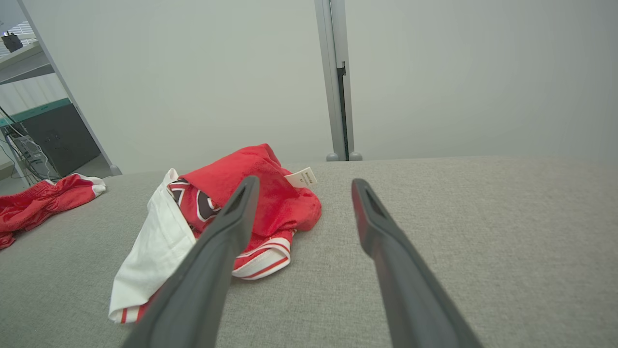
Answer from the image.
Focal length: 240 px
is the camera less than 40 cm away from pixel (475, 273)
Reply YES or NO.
YES
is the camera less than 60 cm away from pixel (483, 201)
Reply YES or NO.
YES
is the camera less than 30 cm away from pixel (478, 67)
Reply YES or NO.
NO
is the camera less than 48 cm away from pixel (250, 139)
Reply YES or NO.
NO
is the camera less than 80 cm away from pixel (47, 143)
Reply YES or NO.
NO
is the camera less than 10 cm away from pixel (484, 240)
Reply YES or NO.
NO
